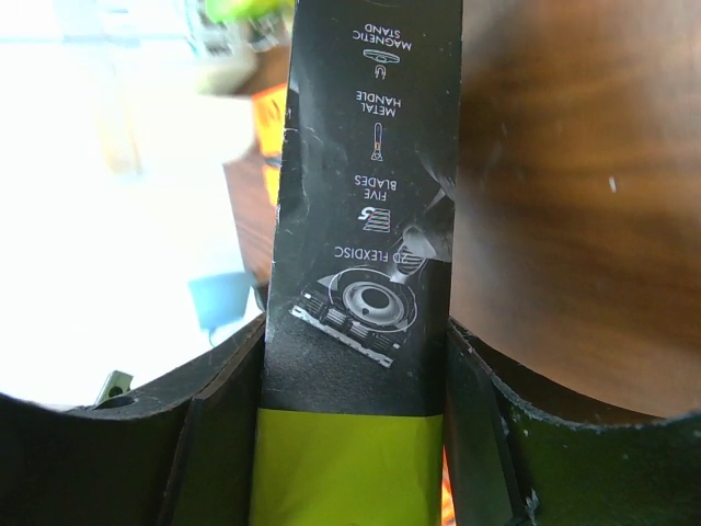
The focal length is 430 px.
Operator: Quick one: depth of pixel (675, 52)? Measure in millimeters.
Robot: 121 millimeters
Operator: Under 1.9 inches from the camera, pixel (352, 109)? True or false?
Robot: false
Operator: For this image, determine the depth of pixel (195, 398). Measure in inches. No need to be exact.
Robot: 3 inches
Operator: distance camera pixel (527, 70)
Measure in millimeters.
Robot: 163 millimeters
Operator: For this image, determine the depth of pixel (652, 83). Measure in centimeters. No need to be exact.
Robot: 13 centimeters
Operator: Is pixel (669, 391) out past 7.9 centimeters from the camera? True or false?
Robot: true
